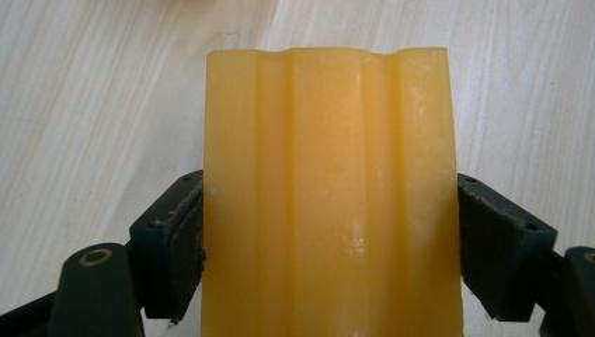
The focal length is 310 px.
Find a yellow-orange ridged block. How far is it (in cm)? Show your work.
Pixel: (326, 195)
Edges: (204, 192), (456, 192)
Span in pixels = 456 - 204 = 252 px
Actual span ≈ 6.6 cm
Distance from the camera = focal length * actual span / span in pixels = 310 * 6.6 / 252 = 8.1 cm
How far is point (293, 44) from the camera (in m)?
0.17
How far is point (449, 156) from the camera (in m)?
0.08
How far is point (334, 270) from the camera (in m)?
0.07
